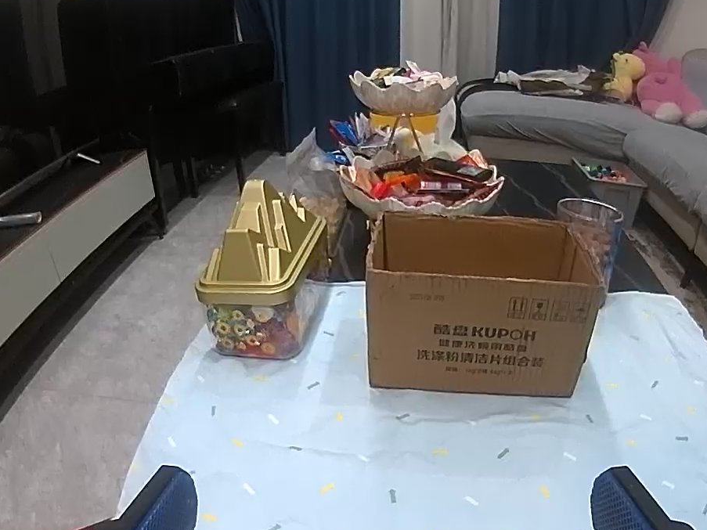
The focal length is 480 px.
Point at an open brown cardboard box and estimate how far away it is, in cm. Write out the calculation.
Position in the image: (482, 307)
Edge pixels: (366, 299), (605, 299)
Size in pixels = 605 - 366 = 239 px
Actual size ~ 23.4 cm
Distance from the camera = focal length * actual size / size in pixels = 480 * 23.4 / 239 = 47.0 cm
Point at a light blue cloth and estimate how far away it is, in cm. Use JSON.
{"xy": [439, 506], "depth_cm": 41.2}
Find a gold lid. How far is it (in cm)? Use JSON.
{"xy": [263, 279], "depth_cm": 52.1}
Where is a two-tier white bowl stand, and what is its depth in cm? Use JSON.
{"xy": [420, 178], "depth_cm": 74.7}
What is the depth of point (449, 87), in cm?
74.6
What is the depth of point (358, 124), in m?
1.136
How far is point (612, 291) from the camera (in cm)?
71.0
